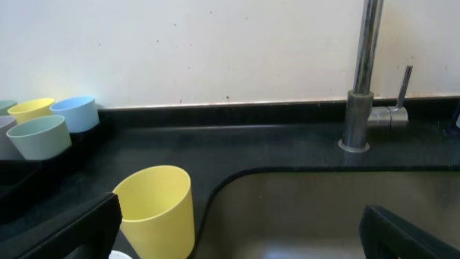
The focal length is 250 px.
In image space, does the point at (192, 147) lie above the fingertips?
yes
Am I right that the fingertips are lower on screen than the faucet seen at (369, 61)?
yes
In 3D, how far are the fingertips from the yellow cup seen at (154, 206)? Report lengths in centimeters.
20.2 centimetres
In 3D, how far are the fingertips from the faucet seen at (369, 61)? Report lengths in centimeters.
32.7 centimetres
